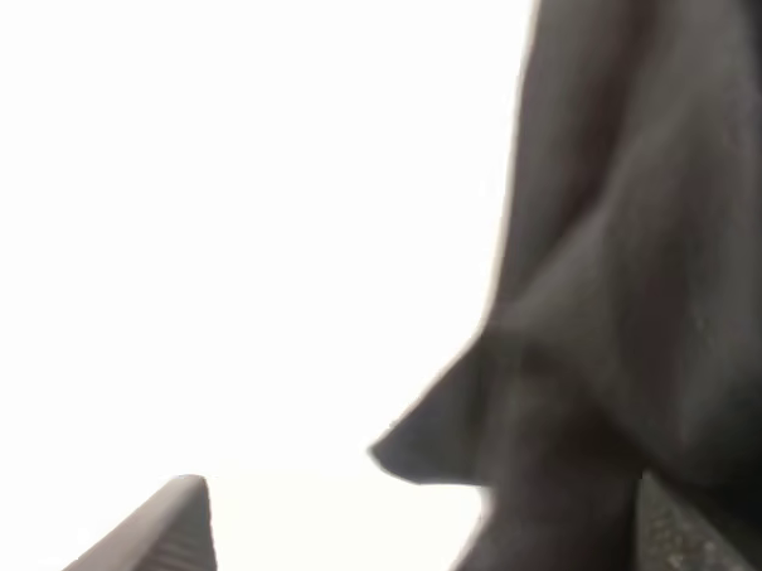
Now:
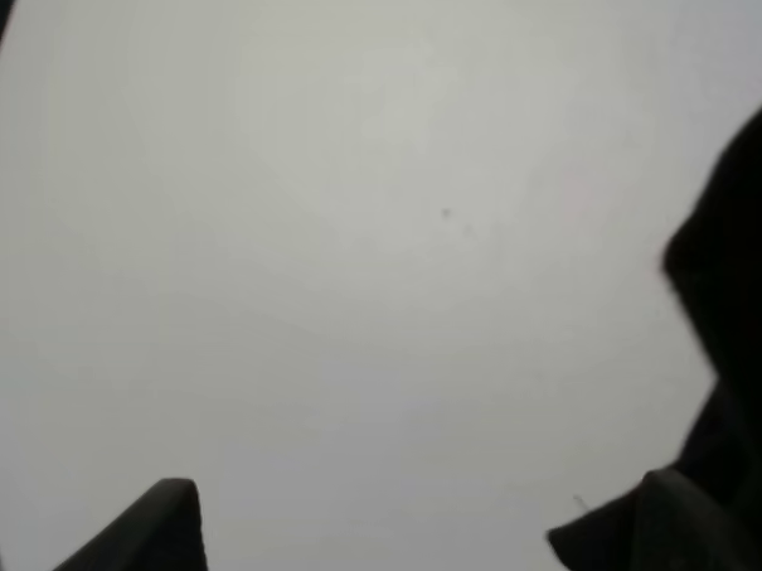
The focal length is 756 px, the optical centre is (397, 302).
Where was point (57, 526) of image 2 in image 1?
out of view
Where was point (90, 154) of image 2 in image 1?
out of view
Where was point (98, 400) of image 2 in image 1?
out of view
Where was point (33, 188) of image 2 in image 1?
out of view
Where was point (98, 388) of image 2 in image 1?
out of view
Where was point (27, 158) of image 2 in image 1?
out of view
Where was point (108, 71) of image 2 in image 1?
out of view
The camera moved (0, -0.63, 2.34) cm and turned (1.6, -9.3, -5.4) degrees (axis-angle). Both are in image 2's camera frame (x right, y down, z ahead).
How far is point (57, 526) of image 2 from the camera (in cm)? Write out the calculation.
In image 1: out of view, so can't triangulate
Depth ≈ 38.7 cm
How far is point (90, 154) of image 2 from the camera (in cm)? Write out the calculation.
In image 1: out of view, so can't triangulate
Depth ≈ 41.4 cm
